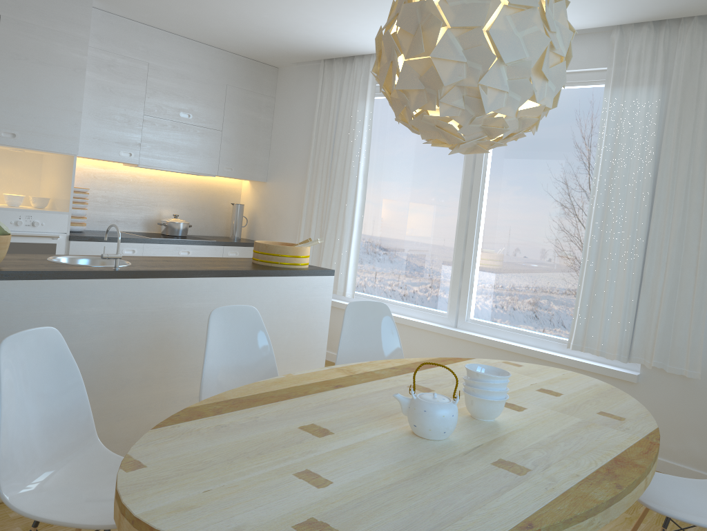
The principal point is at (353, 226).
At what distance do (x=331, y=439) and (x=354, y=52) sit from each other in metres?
4.12

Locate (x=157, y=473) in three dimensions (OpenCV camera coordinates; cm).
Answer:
(-44, 55, 137)

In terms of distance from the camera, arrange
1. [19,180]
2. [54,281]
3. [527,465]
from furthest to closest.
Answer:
[19,180]
[54,281]
[527,465]

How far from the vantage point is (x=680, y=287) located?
3582 mm

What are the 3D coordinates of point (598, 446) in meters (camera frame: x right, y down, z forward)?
(0.74, 0.66, 1.85)

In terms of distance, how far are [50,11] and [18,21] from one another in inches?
9.0

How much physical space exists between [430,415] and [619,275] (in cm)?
250

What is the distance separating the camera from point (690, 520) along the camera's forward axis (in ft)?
6.51

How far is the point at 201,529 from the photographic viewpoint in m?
1.16

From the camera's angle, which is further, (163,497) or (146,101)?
(146,101)

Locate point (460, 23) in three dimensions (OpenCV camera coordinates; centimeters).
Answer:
(30, -58, 173)

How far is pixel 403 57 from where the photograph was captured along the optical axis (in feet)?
6.16

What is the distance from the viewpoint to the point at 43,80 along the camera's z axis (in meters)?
4.30

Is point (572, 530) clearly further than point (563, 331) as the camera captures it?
No

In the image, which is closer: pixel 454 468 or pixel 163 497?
pixel 163 497

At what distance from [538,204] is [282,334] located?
2030 mm

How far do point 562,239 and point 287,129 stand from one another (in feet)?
9.64

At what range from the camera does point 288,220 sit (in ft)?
19.4

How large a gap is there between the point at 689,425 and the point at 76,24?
484cm

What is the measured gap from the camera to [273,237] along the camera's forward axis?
6.06 metres

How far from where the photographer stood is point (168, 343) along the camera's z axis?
319 cm

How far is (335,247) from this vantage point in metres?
5.35

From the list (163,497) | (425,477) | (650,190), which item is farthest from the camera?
(650,190)
